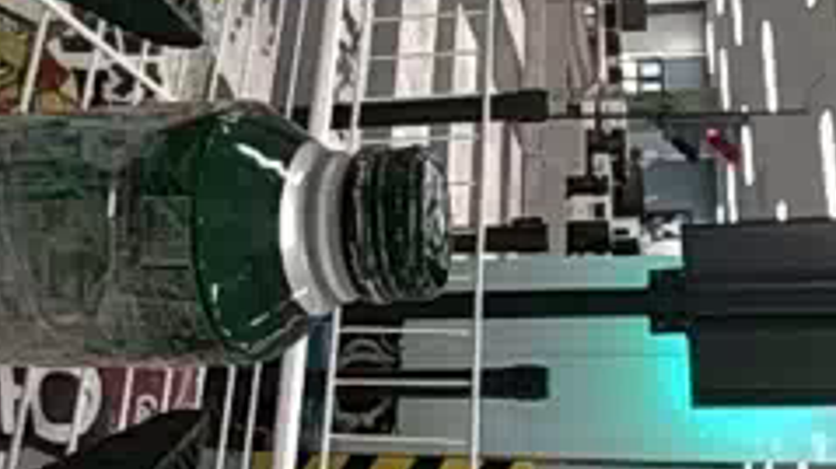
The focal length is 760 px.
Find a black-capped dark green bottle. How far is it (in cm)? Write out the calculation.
Position in the image: (117, 236)
Endpoints: (156, 110), (167, 362)
Apparent size = sqrt((167 - 156)^2 + (362 - 110)^2) = 252 px
Actual size: about 5.8 cm
Depth = focal length * actual size / apparent size = 760 * 5.8 / 252 = 17.5 cm
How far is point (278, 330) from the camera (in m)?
0.18
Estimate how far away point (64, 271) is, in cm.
16.6
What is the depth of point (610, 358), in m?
2.05
